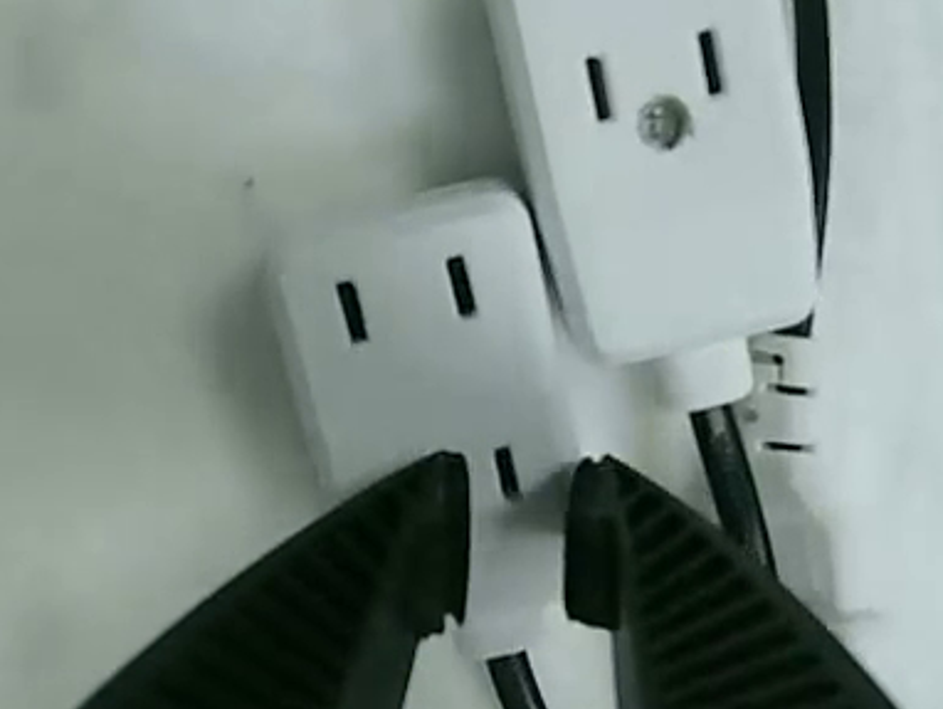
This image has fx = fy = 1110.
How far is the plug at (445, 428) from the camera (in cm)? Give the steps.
True size ~ 3.0 cm
Endpoints: (316, 461), (560, 400)
Size in pixels = sqrt((560 - 316)**2 + (461 - 400)**2) = 252 px
Distance = focal length * true size / size in pixels = 1110 * 3.0 / 252 = 13.2 cm
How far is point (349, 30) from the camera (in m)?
0.142
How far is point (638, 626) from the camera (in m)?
0.103
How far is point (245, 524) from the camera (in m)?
0.151
